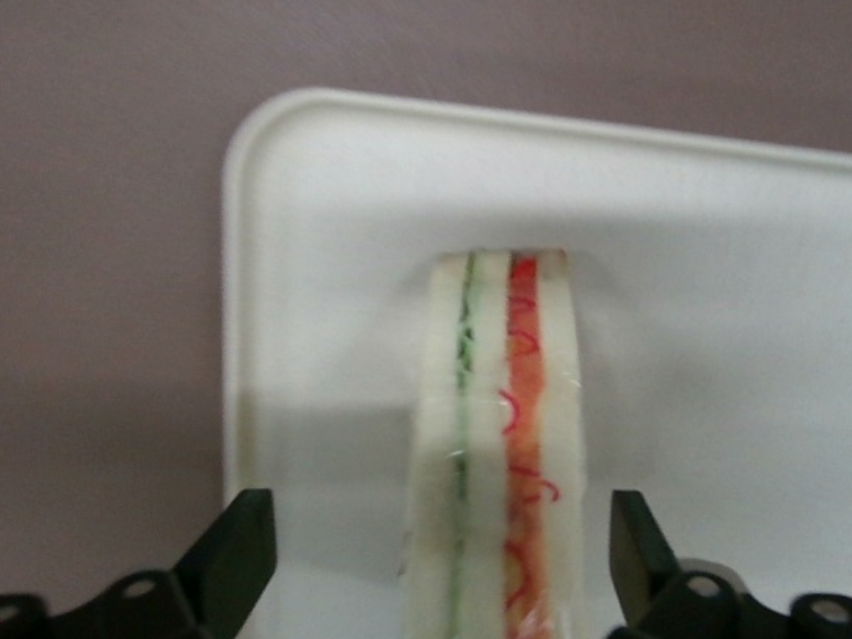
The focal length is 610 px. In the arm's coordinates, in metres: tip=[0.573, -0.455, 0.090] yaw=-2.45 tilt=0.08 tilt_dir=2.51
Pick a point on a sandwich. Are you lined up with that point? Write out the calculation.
Sandwich: at (502, 440)
Spot straight below the gripper: (449, 474)
Offset right in the picture ~ 0.016 m
Offset up in the picture ~ 0.005 m
Picture right, in the arm's axes = (cos(yaw), sin(yaw)) = (cos(-2.45), sin(-2.45)) = (-0.770, -0.638)
Picture up, in the arm's axes = (-sin(yaw), cos(yaw)) = (0.638, -0.770)
Move = offset right * picture right + offset up * picture up = 0.016 * (-0.770, -0.638) + 0.005 * (0.638, -0.770) = (-0.009, -0.014) m
Target = tip + move = (0.573, -0.455) + (-0.009, -0.014) = (0.564, -0.469) m
Distance to move = sqrt((-0.009)**2 + (-0.014)**2) = 0.017 m
Lined up (within 0.02 m)? 0.017 < 0.02, so yes
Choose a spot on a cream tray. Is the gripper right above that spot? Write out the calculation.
Cream tray: at (771, 314)
Spot straight below the gripper: (449, 474)
Offset right in the picture ~ 0.122 m
Offset up in the picture ~ 0.030 m
Picture right, in the arm's axes = (cos(yaw), sin(yaw)) = (cos(-2.45), sin(-2.45)) = (-0.770, -0.638)
Picture up, in the arm's axes = (-sin(yaw), cos(yaw)) = (0.638, -0.770)
Move = offset right * picture right + offset up * picture up = 0.122 * (-0.770, -0.638) + 0.030 * (0.638, -0.770) = (-0.075, -0.101) m
Target = tip + move = (0.573, -0.455) + (-0.075, -0.101) = (0.498, -0.556) m
Distance to move = sqrt((-0.075)**2 + (-0.101)**2) = 0.126 m
Lined up (within 0.02 m)? 0.126 >= 0.02, so no
